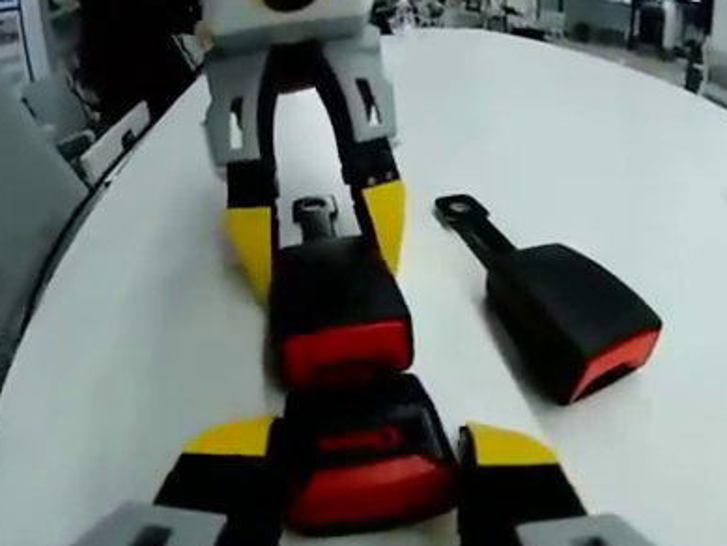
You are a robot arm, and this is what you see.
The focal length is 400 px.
How much farther away does pixel <531, 27> sit than pixel <111, 498>?
Answer:
about 434.4 cm
What's the camera depth reading for pixel <649, 459>?
Answer:
about 10.6 cm
Could you work out the distance between pixel <531, 27> and pixel <111, 498>?
Answer:
about 613.0 cm
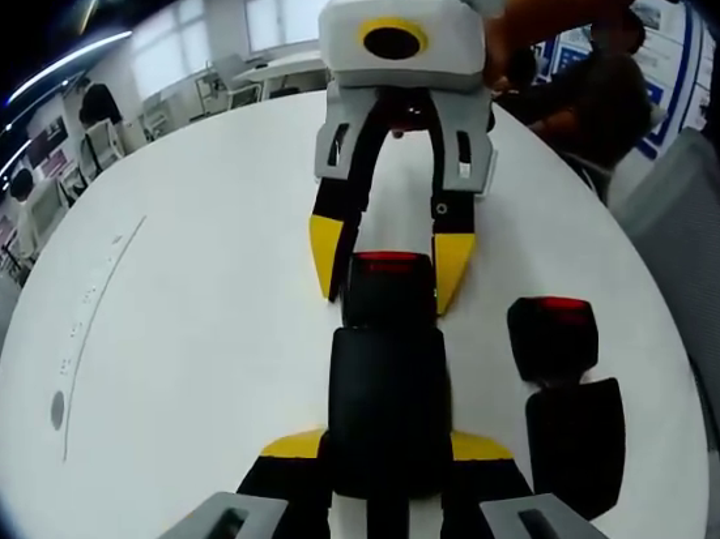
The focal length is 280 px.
What's the camera depth reading for pixel <298, 317>?
Answer:
about 15.9 cm
Could you work out the distance between pixel <357, 217> and pixel <474, 94>?
Answer:
about 9.8 cm
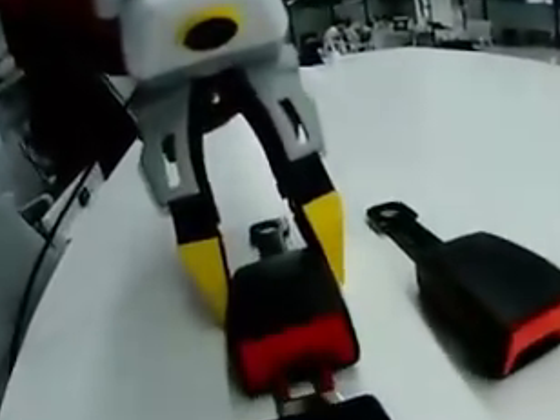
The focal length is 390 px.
What's the camera depth reading for pixel <551, 0>?
Answer:
about 407.9 cm
Could you work out the distance between pixel <404, 353> and pixel <551, 0>?
Answer:
about 645.2 cm
